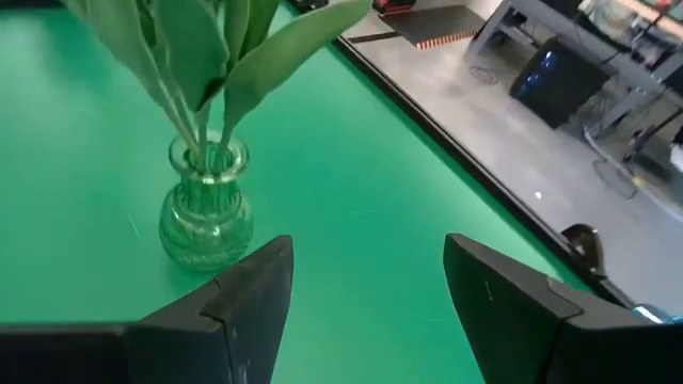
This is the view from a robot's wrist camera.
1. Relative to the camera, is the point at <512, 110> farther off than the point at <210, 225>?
Yes
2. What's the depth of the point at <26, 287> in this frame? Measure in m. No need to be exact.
It's 0.3 m away.
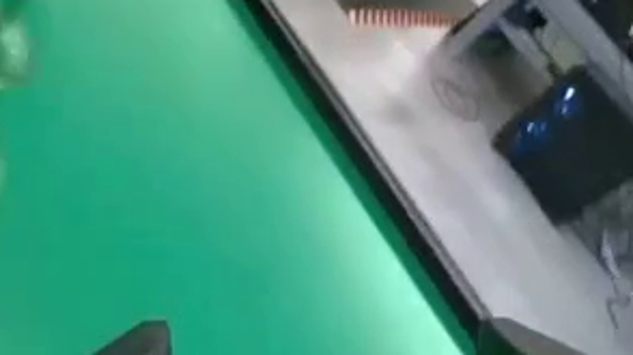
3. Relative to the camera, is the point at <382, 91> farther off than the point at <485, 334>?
Yes
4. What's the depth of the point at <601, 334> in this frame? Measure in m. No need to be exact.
It's 2.5 m away.
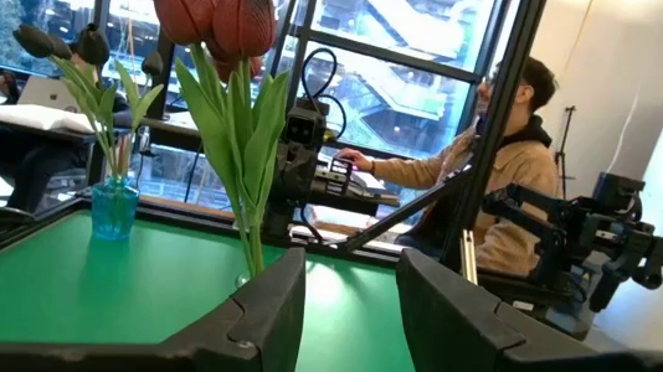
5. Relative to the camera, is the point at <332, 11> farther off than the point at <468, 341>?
Yes
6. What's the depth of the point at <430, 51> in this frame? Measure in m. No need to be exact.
It's 3.5 m away.
